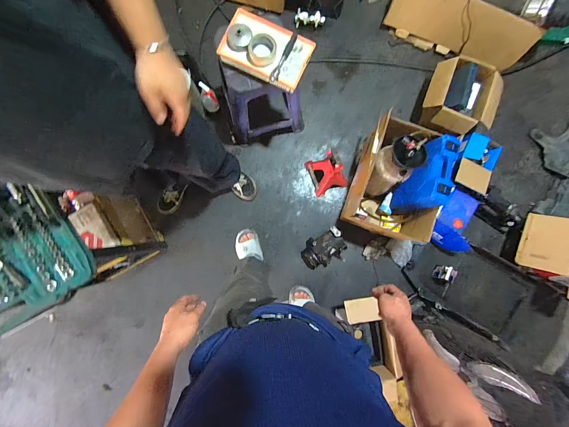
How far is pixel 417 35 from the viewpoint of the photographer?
1598 millimetres

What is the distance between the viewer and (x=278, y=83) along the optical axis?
102.8 centimetres

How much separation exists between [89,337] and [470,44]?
2.632 m

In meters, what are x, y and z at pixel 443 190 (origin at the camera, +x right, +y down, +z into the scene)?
(0.661, -0.096, 1.145)

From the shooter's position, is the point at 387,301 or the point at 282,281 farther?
the point at 282,281

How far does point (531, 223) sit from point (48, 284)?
195.5 cm

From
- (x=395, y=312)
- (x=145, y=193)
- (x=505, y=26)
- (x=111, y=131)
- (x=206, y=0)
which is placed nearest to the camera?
(x=111, y=131)

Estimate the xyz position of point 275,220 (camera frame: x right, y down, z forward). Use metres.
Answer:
(-0.050, 0.037, 1.505)

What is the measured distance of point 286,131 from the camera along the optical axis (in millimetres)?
1510

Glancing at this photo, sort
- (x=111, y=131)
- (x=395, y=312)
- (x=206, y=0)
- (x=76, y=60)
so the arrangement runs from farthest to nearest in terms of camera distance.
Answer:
(x=206, y=0), (x=395, y=312), (x=111, y=131), (x=76, y=60)

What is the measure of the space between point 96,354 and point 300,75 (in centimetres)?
171.3

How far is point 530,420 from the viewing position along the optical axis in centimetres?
150.6

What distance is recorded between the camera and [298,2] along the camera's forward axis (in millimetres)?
1539

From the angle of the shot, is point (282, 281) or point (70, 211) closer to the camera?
point (70, 211)

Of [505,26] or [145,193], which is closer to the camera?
[145,193]

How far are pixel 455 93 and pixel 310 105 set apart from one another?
29.97 inches

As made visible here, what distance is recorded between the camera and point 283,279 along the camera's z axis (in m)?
1.493

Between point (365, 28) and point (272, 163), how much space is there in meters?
0.977

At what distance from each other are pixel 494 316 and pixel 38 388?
256.8 centimetres

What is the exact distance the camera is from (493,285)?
158.4 cm

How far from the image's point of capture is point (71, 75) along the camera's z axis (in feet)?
1.443

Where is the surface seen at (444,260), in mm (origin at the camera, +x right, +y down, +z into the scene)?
(856, 253, 1475)

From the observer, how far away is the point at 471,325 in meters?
1.399
